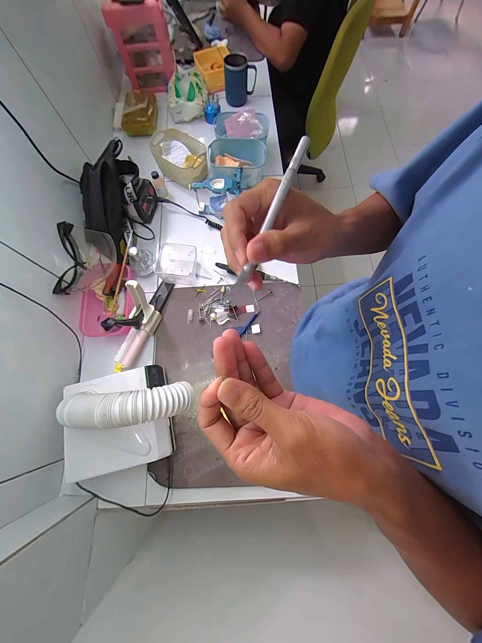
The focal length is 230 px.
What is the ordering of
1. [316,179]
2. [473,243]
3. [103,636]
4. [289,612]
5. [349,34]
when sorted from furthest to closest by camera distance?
[316,179] → [349,34] → [289,612] → [103,636] → [473,243]

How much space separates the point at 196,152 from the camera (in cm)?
74.7

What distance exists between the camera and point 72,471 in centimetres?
44.2

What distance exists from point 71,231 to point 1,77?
43.1cm

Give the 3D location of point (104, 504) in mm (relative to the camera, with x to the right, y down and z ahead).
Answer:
(-295, 394, 487)

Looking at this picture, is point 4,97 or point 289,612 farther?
point 4,97

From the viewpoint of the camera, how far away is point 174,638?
16.48 inches

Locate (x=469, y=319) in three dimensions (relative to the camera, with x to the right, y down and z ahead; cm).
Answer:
(15.5, -0.2, 15.3)

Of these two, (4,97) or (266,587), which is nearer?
(266,587)

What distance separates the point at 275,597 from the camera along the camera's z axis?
0.488 meters

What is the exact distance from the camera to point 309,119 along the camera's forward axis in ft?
3.628

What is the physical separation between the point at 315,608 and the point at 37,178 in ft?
3.516

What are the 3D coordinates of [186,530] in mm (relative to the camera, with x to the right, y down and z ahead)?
(-164, 628, 677)

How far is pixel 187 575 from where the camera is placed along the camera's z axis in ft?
1.775

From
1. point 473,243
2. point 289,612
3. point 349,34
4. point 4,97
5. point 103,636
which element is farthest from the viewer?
point 349,34

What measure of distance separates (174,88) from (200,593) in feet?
4.772

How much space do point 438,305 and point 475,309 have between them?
2.7 cm

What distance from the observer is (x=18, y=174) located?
44.3 centimetres

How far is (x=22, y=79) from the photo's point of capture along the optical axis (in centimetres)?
55.8

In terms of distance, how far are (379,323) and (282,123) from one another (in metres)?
1.367

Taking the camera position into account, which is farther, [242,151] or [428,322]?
[242,151]

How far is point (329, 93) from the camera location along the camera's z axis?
1061 millimetres

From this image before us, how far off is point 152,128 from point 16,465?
105.2 cm
